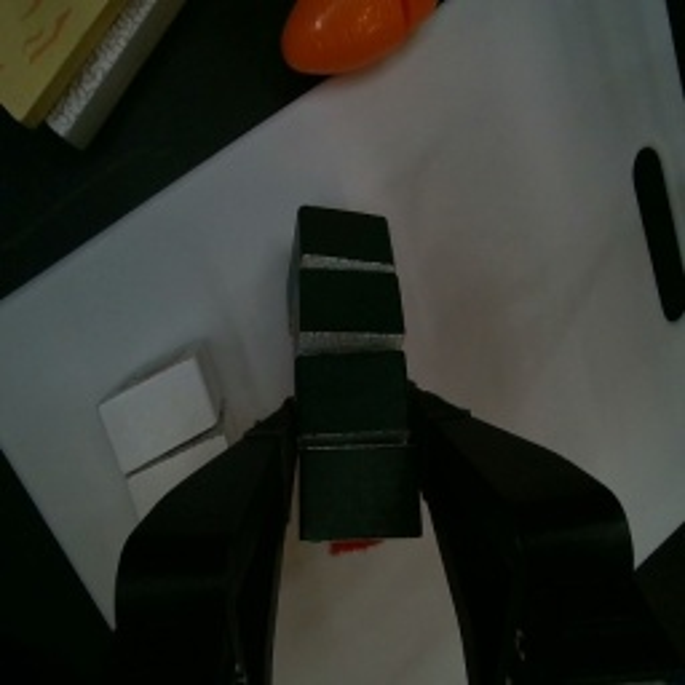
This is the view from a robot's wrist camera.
Measured from the camera, the spot at pixel (30, 464) is 18.5 cm away.
Along the camera's viewing axis, the spot at pixel (92, 373) is 18.6 cm out.
In this image, the depth of the spot at pixel (20, 193) is roughly 17.6 cm.
Between the spot at pixel (94, 442) and the spot at pixel (124, 282), the distance is 5.7 cm.
Measured from the camera, the spot at pixel (124, 282) is 18.5 cm away.
